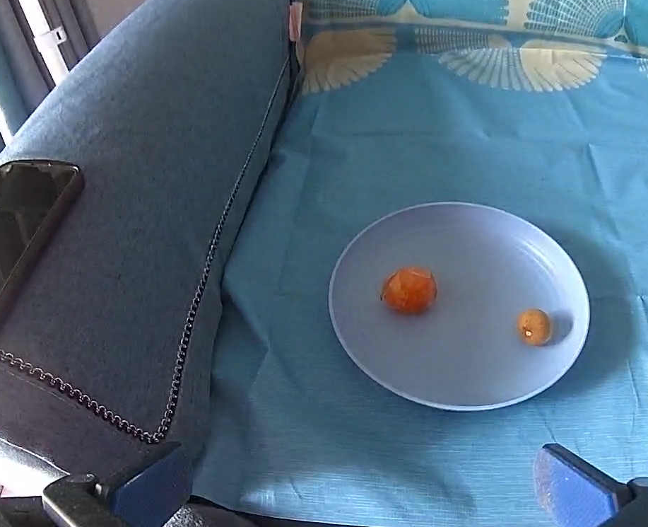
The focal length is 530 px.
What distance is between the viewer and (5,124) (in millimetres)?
745

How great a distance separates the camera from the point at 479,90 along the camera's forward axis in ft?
2.002

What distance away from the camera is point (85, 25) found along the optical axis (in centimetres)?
91.5

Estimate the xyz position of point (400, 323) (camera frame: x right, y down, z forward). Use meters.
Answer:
(0.057, 0.045, 0.389)

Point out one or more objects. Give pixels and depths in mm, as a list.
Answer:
- plate (456,381): 350 mm
- larger wrinkled orange fruit (410,289): 385 mm
- blue sofa armrest (148,215): 347 mm
- smaller yellow-brown fruit (533,325): 356 mm

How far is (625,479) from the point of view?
0.287 meters

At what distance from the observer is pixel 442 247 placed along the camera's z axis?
43.4 cm

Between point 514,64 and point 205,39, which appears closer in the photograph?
point 205,39

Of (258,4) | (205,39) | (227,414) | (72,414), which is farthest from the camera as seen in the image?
(258,4)

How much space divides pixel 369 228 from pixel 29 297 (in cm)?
26.9

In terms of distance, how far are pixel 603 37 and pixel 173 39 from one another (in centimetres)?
55.8

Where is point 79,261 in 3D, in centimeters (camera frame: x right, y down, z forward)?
(-14.5, -0.4, 28.9)

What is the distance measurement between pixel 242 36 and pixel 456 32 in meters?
0.304

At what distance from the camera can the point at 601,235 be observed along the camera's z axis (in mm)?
440

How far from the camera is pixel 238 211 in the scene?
48.1 centimetres

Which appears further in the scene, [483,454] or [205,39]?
[205,39]

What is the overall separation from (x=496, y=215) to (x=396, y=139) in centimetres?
17.1

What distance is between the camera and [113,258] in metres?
0.310
